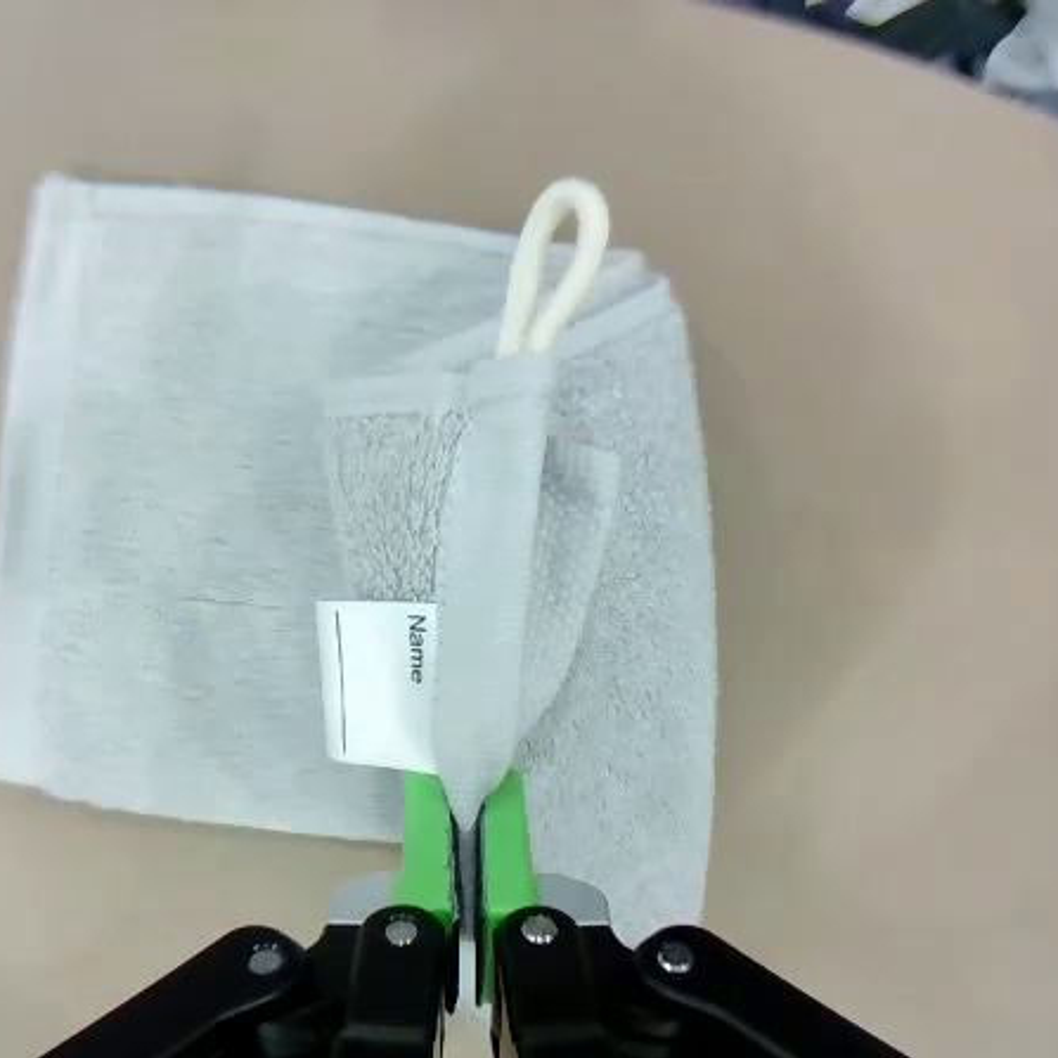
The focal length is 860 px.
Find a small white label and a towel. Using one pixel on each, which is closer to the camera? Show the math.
Small white label: at (377, 644), depth ≈ 14.1 cm
Towel: at (166, 545), depth ≈ 23.2 cm
Depths: 14.1 < 23.2
Closer: small white label
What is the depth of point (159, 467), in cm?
22.8
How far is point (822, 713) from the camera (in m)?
0.262
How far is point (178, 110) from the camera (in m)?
0.211
